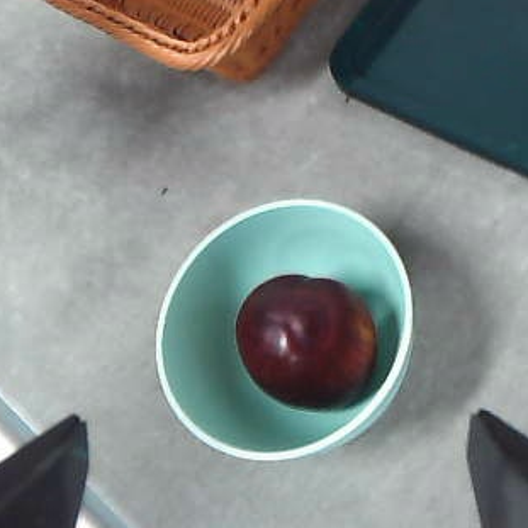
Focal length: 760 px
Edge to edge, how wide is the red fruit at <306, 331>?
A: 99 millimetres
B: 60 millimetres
B
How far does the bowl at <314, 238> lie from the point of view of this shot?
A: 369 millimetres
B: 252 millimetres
A
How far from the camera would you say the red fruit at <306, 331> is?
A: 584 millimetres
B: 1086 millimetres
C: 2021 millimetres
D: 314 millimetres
D
